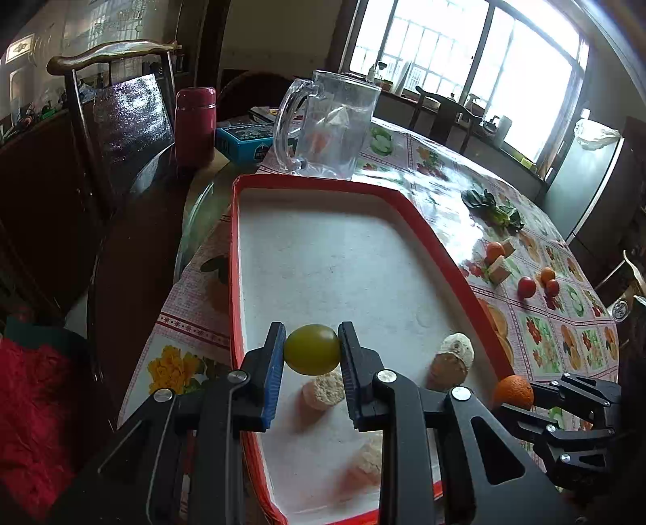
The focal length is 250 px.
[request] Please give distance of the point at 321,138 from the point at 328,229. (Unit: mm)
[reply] Approximately 107 mm
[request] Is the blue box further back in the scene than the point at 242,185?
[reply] Yep
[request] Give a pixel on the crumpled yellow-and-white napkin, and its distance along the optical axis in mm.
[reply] I don't see any crumpled yellow-and-white napkin in this image.
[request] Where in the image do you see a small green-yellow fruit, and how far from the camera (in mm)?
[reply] 312,349, 107 mm
